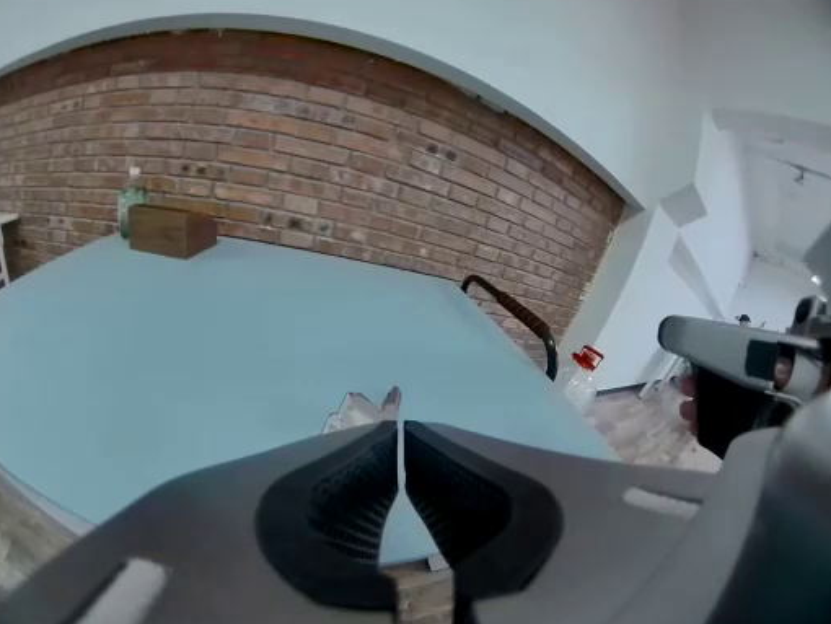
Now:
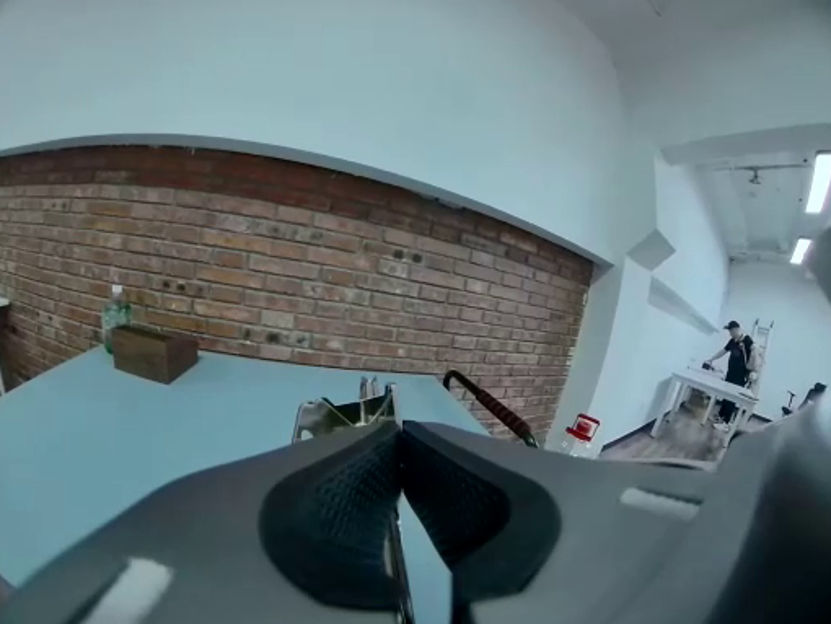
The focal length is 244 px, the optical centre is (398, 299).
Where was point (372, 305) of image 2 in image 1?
[399, 198]
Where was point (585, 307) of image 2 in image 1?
[608, 245]
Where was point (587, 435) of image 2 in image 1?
[591, 364]
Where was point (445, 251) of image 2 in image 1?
[481, 154]
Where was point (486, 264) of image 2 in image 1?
[520, 176]
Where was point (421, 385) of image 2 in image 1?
[440, 285]
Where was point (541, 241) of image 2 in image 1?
[578, 165]
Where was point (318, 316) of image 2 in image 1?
[343, 204]
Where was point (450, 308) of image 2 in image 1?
[478, 214]
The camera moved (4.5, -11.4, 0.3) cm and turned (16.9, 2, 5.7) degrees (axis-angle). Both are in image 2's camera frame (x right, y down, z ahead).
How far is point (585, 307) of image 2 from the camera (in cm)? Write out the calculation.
In image 1: (608, 245)
Lens distortion: too large to triangulate
Depth ≈ 116.8 cm
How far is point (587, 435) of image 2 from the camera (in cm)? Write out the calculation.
In image 1: (591, 364)
Lens distortion: too large to triangulate
Depth ≈ 73.7 cm
